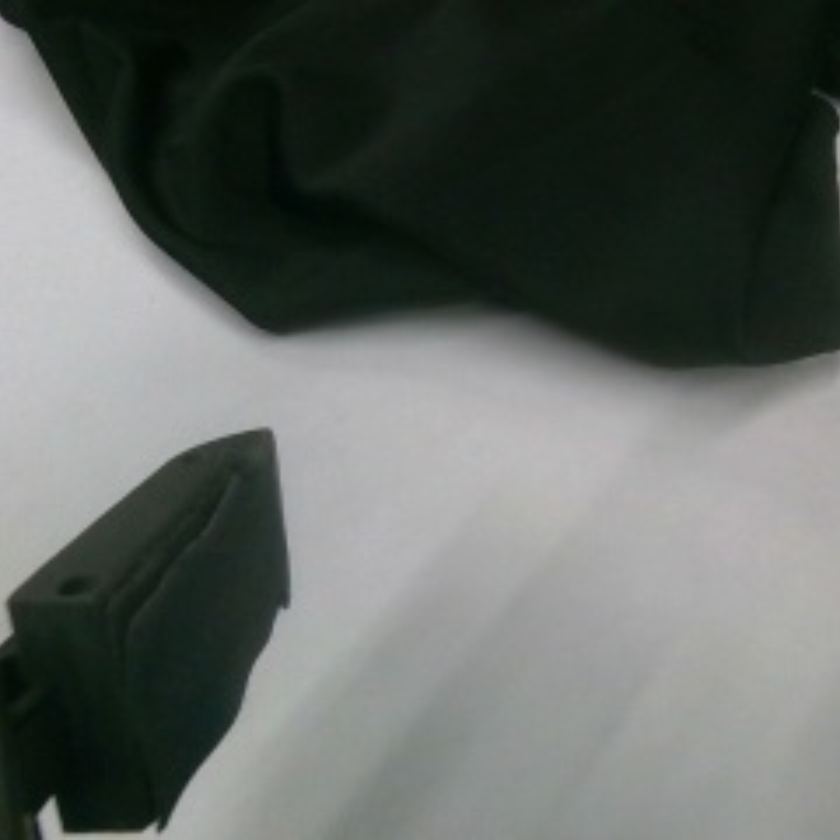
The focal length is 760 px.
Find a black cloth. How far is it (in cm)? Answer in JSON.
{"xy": [547, 155], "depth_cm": 15.9}
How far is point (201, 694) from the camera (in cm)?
7.3
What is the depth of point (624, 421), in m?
0.160
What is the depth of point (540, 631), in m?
0.137
